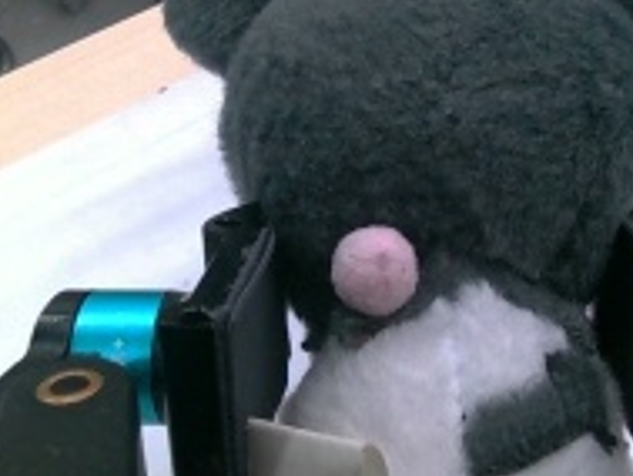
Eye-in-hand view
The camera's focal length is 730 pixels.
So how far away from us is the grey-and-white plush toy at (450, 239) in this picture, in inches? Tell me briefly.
About 3.4 inches from the camera.
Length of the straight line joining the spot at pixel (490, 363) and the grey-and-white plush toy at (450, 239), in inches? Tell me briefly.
Somewhere around 0.6 inches.
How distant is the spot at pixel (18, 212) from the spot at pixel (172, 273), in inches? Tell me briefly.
~2.7 inches
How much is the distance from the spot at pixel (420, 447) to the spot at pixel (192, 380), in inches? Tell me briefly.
1.0 inches
